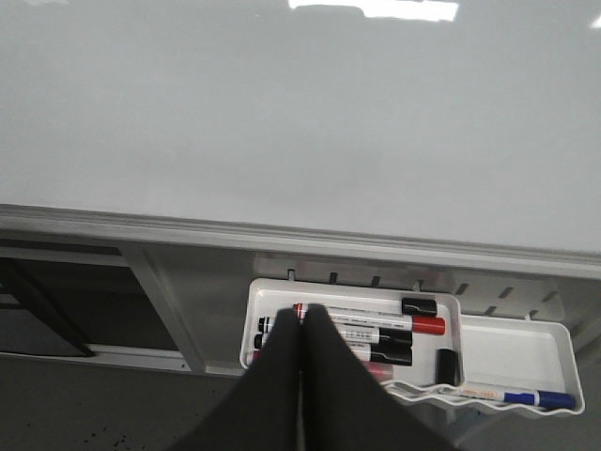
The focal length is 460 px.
Q1. I'd like the distance from the camera to the white marker tray near (x=513, y=351).
a: 46.0 centimeters
b: 78.3 centimeters
c: 27.1 centimeters
A1. a

Q2. depth of the point at (x=490, y=109)
a: 27.0 centimeters
b: 12.4 centimeters
A2. a

Q3. Find the distance between the point at (x=192, y=405) and the camera.
a: 103.0 centimeters
b: 49.1 centimeters
A3. a

Q4. From where the camera stands, is the point at (x=135, y=239) or the point at (x=298, y=357) closer?
a: the point at (x=135, y=239)
b: the point at (x=298, y=357)
A4. b

Q5. Work out how far the point at (x=285, y=134) is from the camera's viewpoint.
a: 28.5 centimeters
b: 45.3 centimeters
A5. a

Q6. From where this photo was taken, how far away is the point at (x=47, y=166)?
a: 30.4 centimeters
b: 63.7 centimeters
A6. a

Q7. What depth does the camera see the point at (x=129, y=179) at?
a: 7.6 centimeters
b: 12.0 centimeters
c: 30.4 centimeters
d: 19.1 centimeters
A7. c

